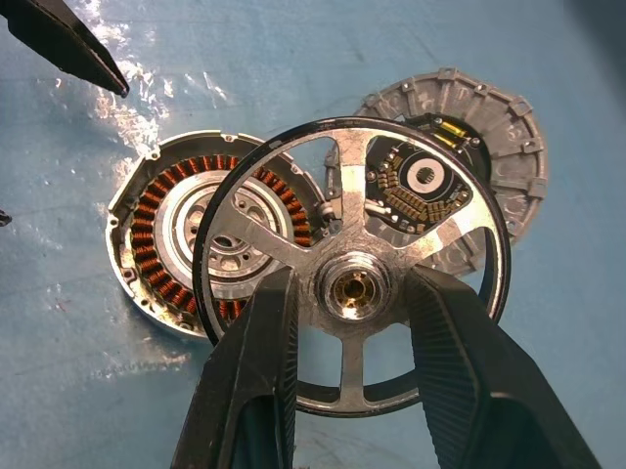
Query: How much distance separates the camera from the spoked rotor @ (350, 267), in inches? Answer in JSON.
Result: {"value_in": 3.7}
Query: What is the depth value of point (275, 244), in inches? Answer in JSON.
Result: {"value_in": 3.9}
Query: depth of point (265, 113)
(in inches) Answer in JSON.
Result: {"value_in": 9.7}
Query: Checking: how far is the spoked rotor @ (350, 267) from point (454, 311), in inches? Answer in JSON.
Result: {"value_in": 1.1}
Query: How far is point (332, 80) from where the picture was taken, in inches? Answer in JSON.
Result: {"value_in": 10.9}
